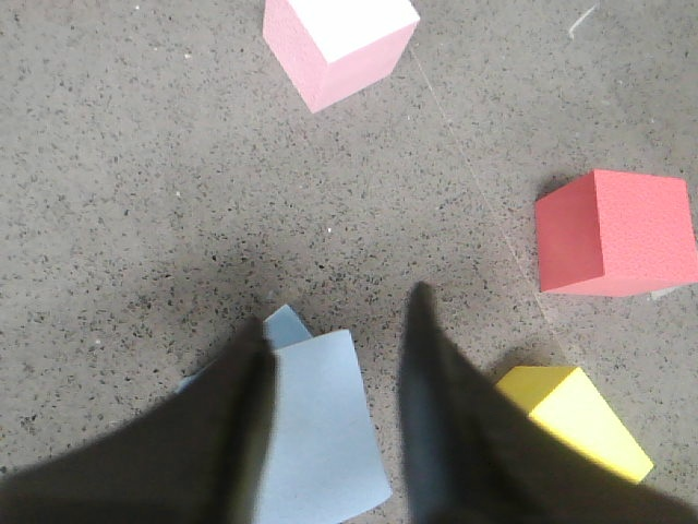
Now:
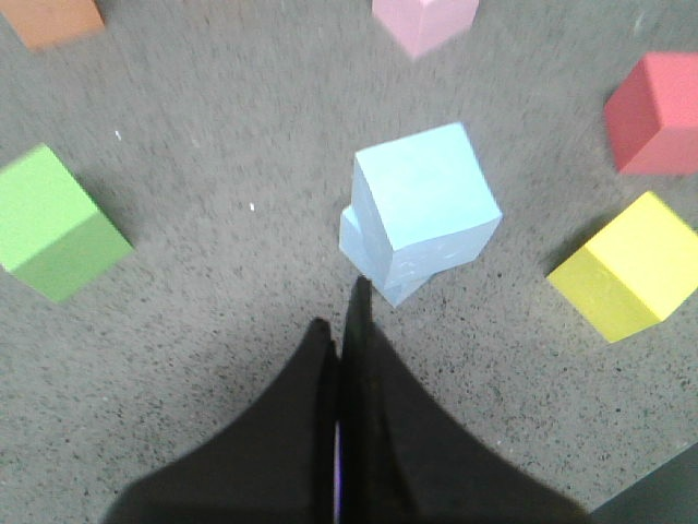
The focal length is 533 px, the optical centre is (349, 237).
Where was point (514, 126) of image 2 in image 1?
[428, 220]
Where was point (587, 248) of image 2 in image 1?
hidden
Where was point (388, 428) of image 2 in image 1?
on the gripper
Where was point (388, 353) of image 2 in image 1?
on the gripper
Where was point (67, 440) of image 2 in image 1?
out of view
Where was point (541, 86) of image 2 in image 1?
[466, 168]
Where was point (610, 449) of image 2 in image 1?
out of view
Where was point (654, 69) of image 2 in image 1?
[604, 195]
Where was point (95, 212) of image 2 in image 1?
out of view
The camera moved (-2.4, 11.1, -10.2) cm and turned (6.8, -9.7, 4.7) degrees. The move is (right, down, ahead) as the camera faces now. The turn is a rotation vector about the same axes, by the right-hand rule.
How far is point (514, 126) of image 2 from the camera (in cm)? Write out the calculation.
Match in image 1: (428, 220)
Lens distortion: small
Corrected for the turn = (428, 220) rotated by (-6.8, 9.7, -4.7) degrees = (525, 274)
Parallax in y = 274 - 126 = 148 px
Pixels from centre = 274 - 237 = 37 px
Depth = (focal length * move down - pixels from centre * move ahead) / parallax = (533 * 11.1 - 37 * (-10.2)) / 148 = (5916.3 - (-377.4)) / 148 = 6293.7 / 148 = 42.5 cm
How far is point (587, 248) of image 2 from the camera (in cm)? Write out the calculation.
Match in image 1: hidden, so can't triangulate
Estimated depth ~ 32.2 cm
